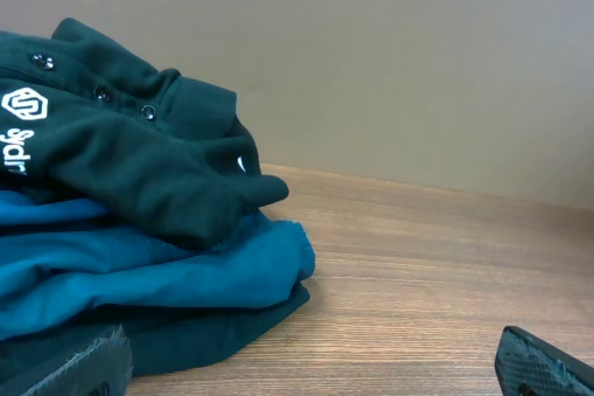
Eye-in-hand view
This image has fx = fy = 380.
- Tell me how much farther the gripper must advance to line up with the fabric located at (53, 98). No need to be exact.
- 17 centimeters or so.
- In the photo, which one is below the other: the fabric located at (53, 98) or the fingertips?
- The fingertips appear below the fabric located at (53, 98) in the photo.
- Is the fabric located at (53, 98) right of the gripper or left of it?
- The answer is left.
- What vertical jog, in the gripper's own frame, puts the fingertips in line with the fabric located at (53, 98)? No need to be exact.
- It's 3 centimeters up in the gripper's frame.
